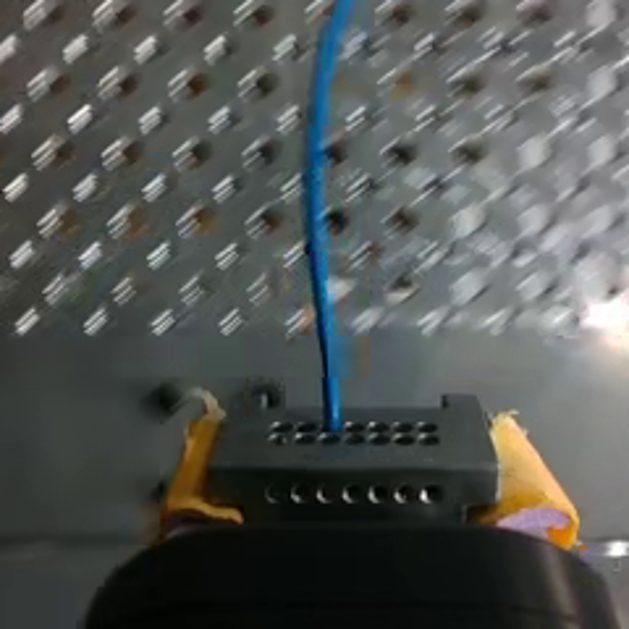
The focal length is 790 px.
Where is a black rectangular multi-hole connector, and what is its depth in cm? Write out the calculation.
Location: (402, 467)
Opposite edges: (213, 458), (494, 458)
Size in the image = 494 - 213 = 281 px
Actual size ≈ 4.0 cm
Distance from the camera = focal length * actual size / size in the image = 790 * 4.0 / 281 = 11.2 cm
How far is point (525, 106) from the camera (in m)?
0.228
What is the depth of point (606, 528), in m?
0.239
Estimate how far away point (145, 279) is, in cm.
23.2
